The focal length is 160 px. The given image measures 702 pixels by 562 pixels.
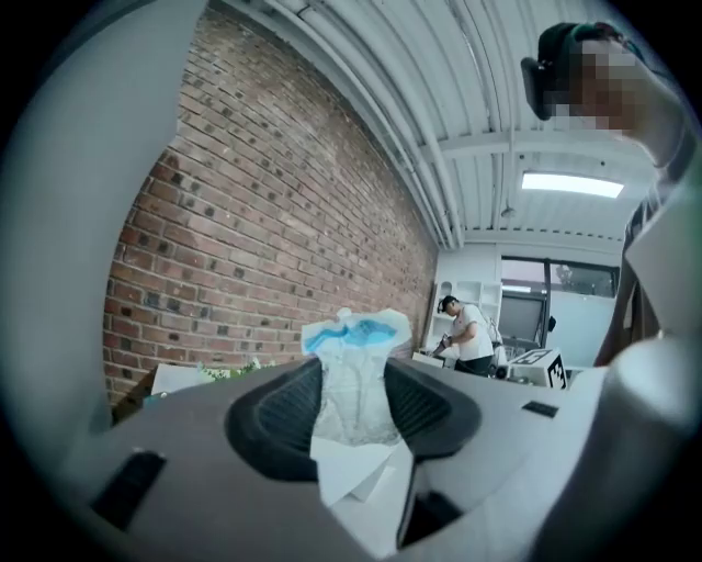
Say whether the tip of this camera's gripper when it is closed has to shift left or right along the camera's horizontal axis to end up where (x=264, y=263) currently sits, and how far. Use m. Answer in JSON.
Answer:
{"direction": "left", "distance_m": 0.361}

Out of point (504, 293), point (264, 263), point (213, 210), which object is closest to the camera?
point (213, 210)

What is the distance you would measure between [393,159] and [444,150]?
50.8 centimetres

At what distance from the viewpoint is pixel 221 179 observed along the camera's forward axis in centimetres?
45.5

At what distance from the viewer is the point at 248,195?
0.545 meters

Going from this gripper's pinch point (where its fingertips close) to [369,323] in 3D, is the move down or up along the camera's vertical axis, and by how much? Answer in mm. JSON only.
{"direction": "up", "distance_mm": 28}

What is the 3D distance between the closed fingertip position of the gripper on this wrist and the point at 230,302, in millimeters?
636

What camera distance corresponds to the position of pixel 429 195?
169.4 cm

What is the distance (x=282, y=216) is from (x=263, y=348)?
587 millimetres

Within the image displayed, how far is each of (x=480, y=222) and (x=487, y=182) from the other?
35.70 inches

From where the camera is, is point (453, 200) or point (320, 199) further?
point (453, 200)

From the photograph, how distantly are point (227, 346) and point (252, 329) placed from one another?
0.122 meters

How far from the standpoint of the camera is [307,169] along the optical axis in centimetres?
72.2

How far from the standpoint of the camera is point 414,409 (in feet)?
0.209

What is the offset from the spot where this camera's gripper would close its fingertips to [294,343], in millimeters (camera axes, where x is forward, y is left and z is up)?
(669, 289, -256)

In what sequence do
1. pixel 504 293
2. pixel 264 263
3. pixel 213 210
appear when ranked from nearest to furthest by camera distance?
1. pixel 213 210
2. pixel 264 263
3. pixel 504 293

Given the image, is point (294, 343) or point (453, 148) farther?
point (453, 148)

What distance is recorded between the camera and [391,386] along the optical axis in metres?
0.085

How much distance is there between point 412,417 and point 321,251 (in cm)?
84.2

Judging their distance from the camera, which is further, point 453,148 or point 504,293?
point 504,293

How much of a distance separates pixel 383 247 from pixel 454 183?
1486mm

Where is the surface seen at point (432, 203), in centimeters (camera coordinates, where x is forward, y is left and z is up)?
(179.8, -100.0, 95.0)

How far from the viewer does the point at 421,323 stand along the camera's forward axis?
2.409 m

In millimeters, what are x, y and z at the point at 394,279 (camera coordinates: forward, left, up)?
(1513, -406, 18)

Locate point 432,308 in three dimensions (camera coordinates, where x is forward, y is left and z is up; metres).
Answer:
(2.508, -1.327, -0.449)

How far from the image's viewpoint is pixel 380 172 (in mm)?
1194

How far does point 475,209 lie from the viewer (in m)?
2.015
